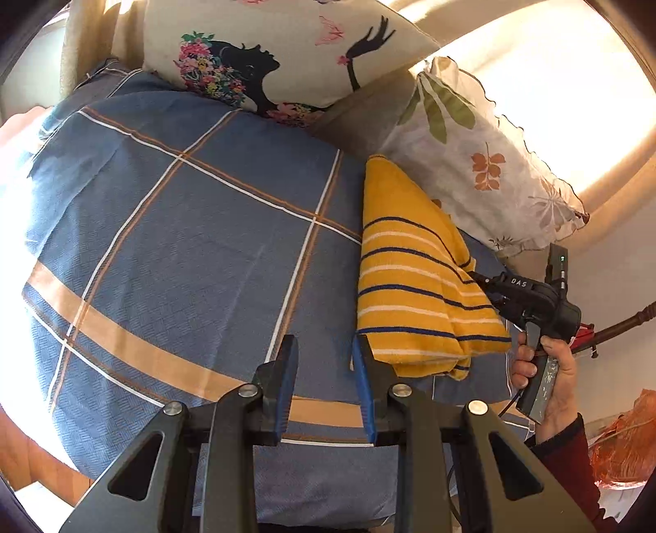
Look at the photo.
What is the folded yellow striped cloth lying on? The blue plaid bed cover
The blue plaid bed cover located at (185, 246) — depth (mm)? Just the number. 212
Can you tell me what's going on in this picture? A gripper's two dark jaws reach over a bed with a blue plaid cover, a folded yellow striped garment and patterned pillows, while a hand at the right holds a black device.
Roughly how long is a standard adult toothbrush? About 19 cm
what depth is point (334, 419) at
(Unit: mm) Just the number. 213
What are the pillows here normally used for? Resting your head on
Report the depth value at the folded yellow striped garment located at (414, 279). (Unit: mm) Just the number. 249
